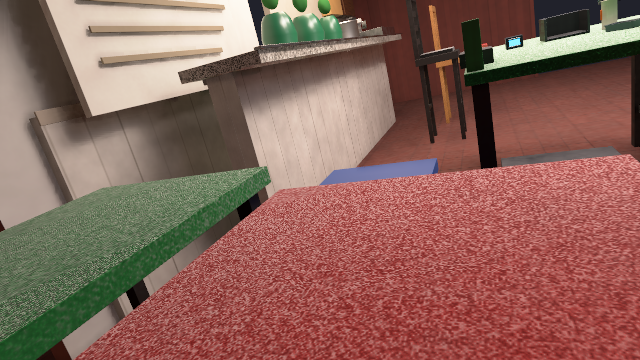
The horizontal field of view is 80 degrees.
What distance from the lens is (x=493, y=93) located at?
5377 mm

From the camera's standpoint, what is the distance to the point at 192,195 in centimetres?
96.6

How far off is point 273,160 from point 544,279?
1830 mm

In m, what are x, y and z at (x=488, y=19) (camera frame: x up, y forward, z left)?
(2.442, 5.815, -2.563)

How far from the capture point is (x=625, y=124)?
9.339ft

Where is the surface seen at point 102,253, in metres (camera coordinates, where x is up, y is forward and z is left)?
(-0.137, 0.710, 0.404)

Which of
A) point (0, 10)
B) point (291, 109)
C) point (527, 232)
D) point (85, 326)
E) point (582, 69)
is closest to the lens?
point (527, 232)

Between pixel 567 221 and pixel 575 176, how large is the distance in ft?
0.543

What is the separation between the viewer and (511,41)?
2009 mm

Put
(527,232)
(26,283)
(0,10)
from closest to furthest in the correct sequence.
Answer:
(527,232) < (26,283) < (0,10)

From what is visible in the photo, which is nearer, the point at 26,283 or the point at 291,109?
the point at 26,283

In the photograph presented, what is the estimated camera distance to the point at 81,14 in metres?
1.596

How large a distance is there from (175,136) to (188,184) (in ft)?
3.986

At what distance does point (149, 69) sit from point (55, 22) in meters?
0.447

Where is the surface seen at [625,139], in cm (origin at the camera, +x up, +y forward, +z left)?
(27.1, 256.1, -204.7)

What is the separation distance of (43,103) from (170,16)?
80.3 centimetres

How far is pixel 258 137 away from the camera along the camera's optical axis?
6.670 feet

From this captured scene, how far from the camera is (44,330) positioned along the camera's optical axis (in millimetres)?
529

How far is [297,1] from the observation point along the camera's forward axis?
292.0 centimetres

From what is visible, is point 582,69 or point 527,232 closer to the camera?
point 527,232

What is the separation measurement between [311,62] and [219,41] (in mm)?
668

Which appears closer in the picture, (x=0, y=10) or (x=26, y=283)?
(x=26, y=283)

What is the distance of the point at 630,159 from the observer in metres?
0.635
